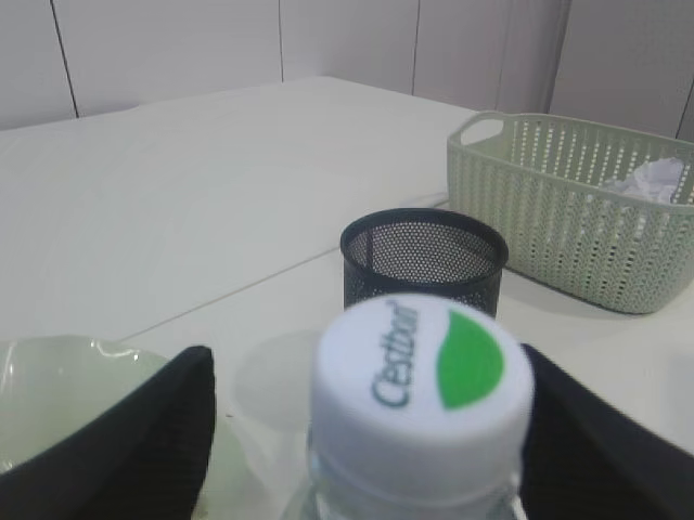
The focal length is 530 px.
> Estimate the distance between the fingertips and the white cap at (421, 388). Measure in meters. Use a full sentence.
The Euclidean distance from the gripper fingertips to the white cap at (421, 388) is 0.045 m.
